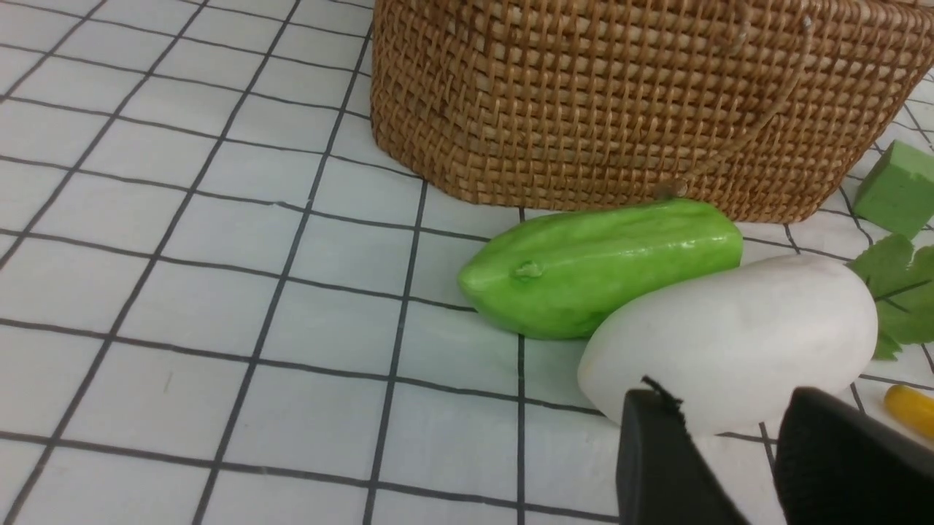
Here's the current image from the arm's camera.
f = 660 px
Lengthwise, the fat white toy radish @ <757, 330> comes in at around 10.3 cm.
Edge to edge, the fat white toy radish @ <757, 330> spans 5.1 cm.
